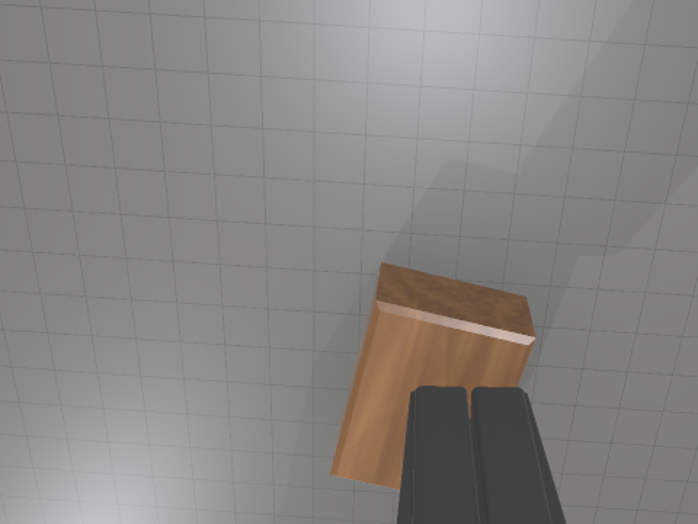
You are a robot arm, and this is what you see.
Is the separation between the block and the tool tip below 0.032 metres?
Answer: Yes
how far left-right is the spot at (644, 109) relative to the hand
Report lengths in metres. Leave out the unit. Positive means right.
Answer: 0.035
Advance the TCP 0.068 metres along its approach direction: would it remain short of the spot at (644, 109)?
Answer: No
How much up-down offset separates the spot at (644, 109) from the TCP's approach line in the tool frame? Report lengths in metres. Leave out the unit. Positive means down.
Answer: -0.057
